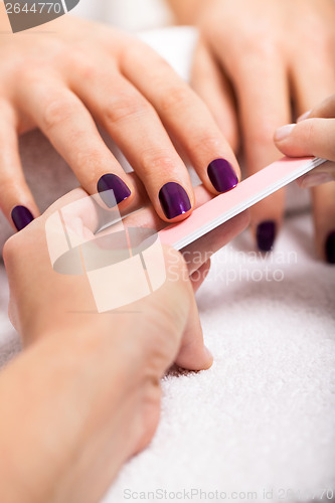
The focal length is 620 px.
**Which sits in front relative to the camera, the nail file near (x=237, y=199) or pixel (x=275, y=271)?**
the nail file near (x=237, y=199)

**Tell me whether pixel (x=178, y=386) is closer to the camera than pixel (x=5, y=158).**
yes

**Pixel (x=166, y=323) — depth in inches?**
roughly 8.0 inches

